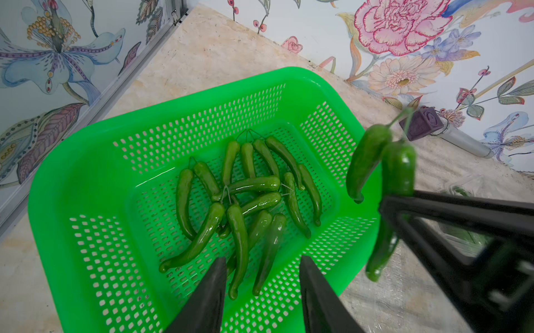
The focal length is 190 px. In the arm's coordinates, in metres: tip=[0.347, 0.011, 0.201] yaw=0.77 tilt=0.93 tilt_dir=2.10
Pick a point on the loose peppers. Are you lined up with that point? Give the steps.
Loose peppers: at (256, 184)
Going straight down, the gripper lands at: (224, 259)
Offset right in the picture ≈ 0.035 m
Offset up in the picture ≈ 0.092 m
Picture right, in the arm's axes = (cos(yaw), sin(yaw)) = (cos(0.77), sin(0.77)) = (0.718, 0.696)
Picture up, in the arm's axes = (-sin(yaw), cos(yaw)) = (-0.696, 0.718)
Move = offset right × picture right + offset up × picture up = 0.035 × (0.718, 0.696) + 0.092 × (-0.696, 0.718) = (-0.039, 0.090) m
Target = tip + move = (0.347, 0.011) + (-0.039, 0.090) = (0.308, 0.101) m
Length of the move = √((-0.039)² + 0.090²) = 0.098 m
Lined up (within 0.02 m)? 0.098 ≥ 0.02, so no
